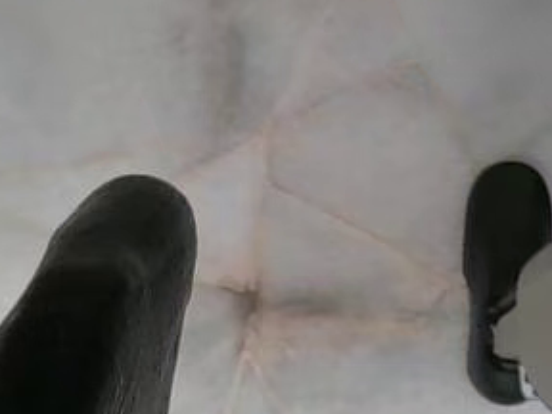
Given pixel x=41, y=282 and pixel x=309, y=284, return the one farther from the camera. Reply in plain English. Pixel x=309, y=284 is the farther one.
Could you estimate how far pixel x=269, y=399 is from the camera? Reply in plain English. Its depth is about 25 in.
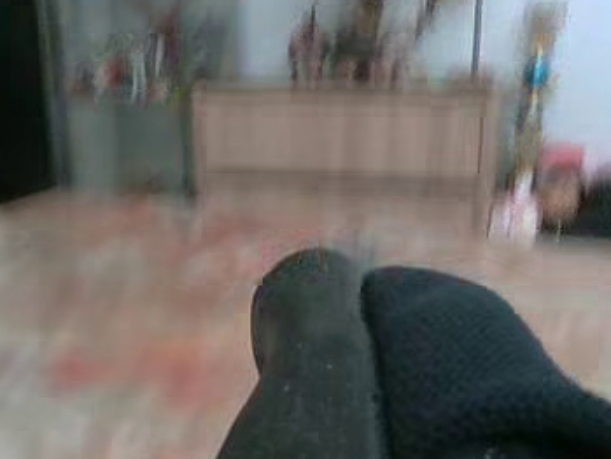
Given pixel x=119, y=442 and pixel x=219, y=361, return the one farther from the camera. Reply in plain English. Pixel x=219, y=361 is the farther one.
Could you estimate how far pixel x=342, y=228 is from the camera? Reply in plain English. Its depth is about 37 in.
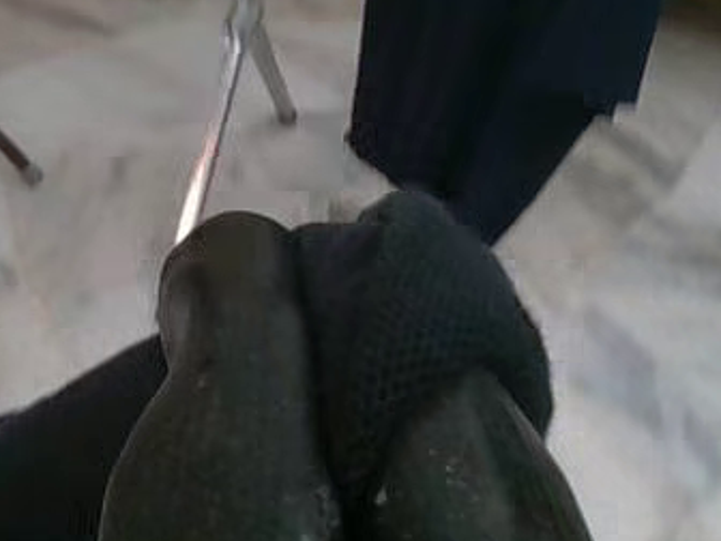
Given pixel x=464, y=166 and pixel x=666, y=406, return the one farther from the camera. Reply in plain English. Pixel x=666, y=406 is the farther one.
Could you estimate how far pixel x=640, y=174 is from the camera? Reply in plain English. Its depth is about 56 in.
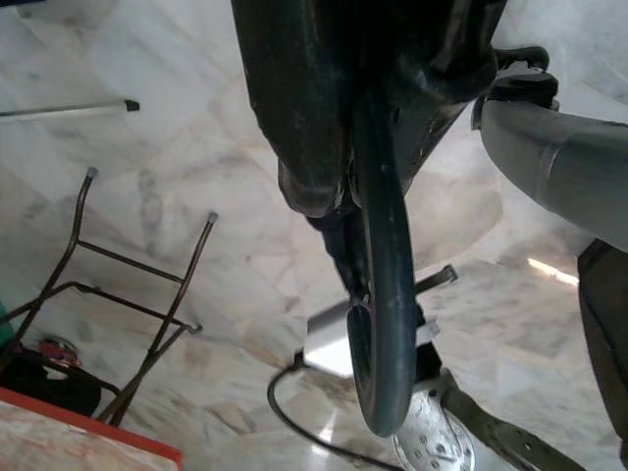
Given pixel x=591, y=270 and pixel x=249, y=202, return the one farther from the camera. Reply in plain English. Pixel x=249, y=202 is the farther one.
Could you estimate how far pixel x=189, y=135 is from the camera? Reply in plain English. Its depth is about 41 in.
